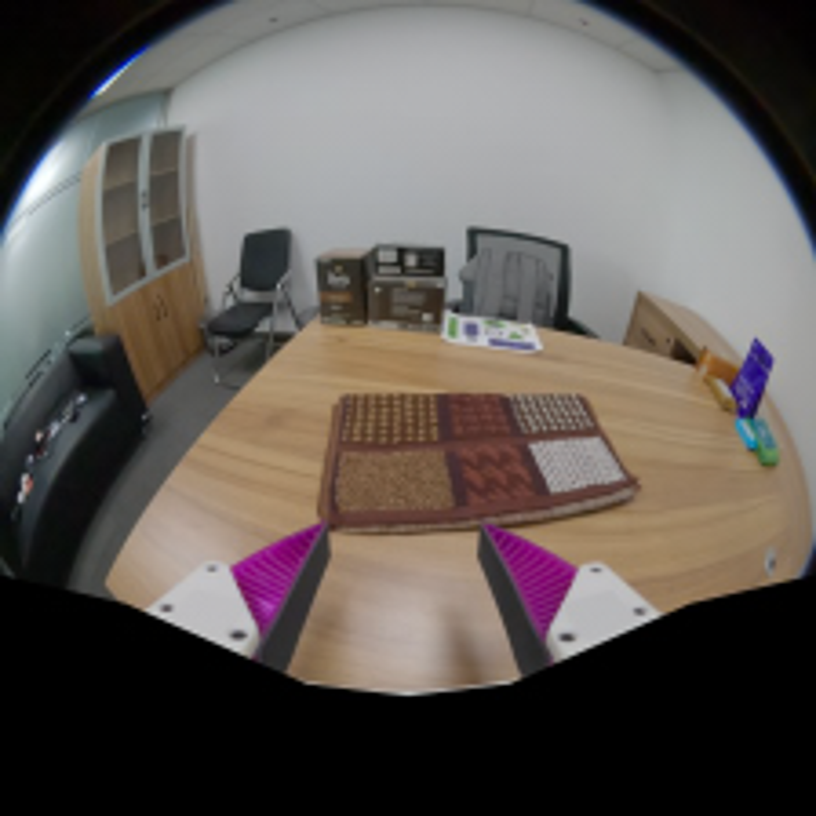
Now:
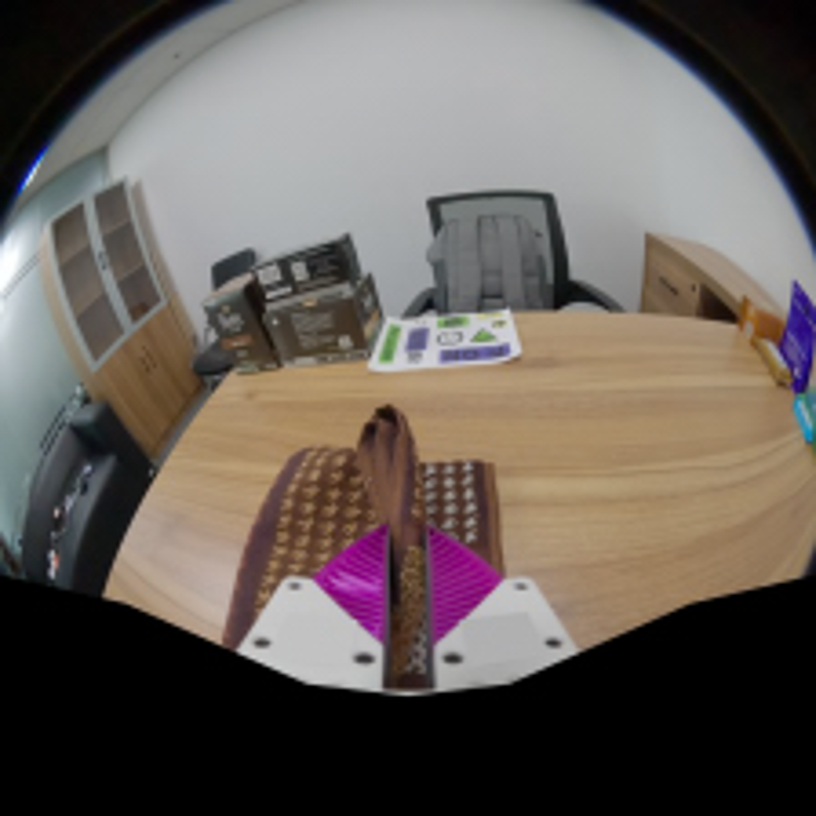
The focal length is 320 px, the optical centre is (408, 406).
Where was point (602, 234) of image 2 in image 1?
[600, 285]
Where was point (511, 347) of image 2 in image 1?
[535, 345]
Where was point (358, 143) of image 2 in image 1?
[412, 160]
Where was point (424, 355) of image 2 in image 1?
[478, 338]
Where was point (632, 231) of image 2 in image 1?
[626, 288]
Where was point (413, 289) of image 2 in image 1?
hidden
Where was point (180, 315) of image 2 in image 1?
[199, 274]
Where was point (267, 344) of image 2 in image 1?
[363, 305]
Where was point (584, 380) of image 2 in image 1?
[580, 372]
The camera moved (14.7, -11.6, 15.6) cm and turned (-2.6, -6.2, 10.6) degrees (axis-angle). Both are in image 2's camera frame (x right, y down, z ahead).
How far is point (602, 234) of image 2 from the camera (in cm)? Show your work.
Match in image 1: (600, 285)
Lens distortion: too large to triangulate
Estimated depth ≈ 118.4 cm
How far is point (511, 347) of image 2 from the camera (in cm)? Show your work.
Match in image 1: (535, 345)
Lens distortion: too large to triangulate
Estimated depth ≈ 38.2 cm
